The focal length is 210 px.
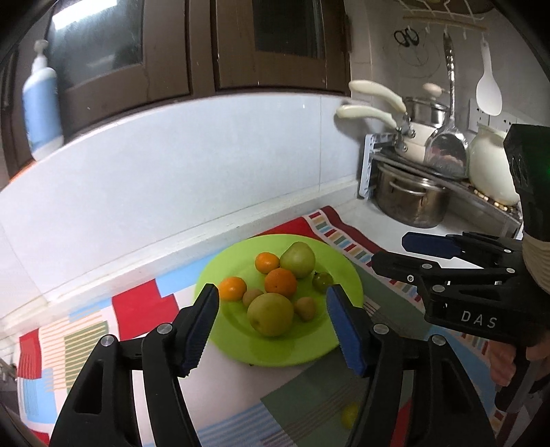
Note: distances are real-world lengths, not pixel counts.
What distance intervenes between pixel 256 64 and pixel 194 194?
0.264 metres

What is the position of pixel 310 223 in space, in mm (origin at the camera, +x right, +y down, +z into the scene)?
(72, -19, 394)

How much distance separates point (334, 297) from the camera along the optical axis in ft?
0.344

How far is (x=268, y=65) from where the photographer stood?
1.001ft

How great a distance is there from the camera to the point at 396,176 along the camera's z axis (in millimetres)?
362

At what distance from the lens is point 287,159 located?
1.175 ft

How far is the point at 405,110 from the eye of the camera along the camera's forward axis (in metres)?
0.310

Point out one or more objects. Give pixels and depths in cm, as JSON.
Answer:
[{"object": "mat", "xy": [144, 306], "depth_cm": 25.4}, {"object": "green plate", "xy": [240, 339], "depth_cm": 21.2}, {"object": "big yellow-green fruit", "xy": [270, 318], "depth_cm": 20.1}, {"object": "green pear-like fruit", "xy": [298, 263], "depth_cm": 27.4}, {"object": "steel pot", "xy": [408, 199], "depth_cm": 36.7}, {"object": "small dark green fruit", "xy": [322, 281], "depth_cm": 26.2}]

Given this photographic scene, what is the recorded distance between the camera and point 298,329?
226 mm

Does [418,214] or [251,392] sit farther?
[418,214]

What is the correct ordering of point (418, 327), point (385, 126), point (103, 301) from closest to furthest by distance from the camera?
point (418, 327) < point (103, 301) < point (385, 126)

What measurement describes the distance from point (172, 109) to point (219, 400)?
344mm

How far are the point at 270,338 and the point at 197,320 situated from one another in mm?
156

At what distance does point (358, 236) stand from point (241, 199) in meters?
0.220

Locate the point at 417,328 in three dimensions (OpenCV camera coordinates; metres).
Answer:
(0.188, 0.124, 0.206)

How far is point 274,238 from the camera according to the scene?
0.352 meters

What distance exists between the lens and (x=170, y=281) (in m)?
0.290
